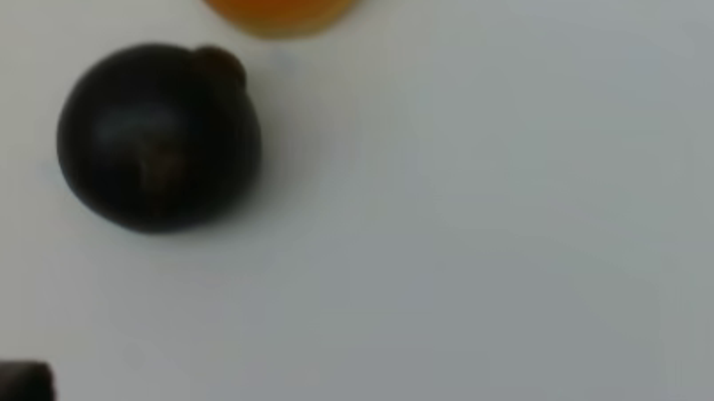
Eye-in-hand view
Query: Grasp planning: width of the dark fruit located at (x=158, y=130)? (in meters)
Result: 0.061 m
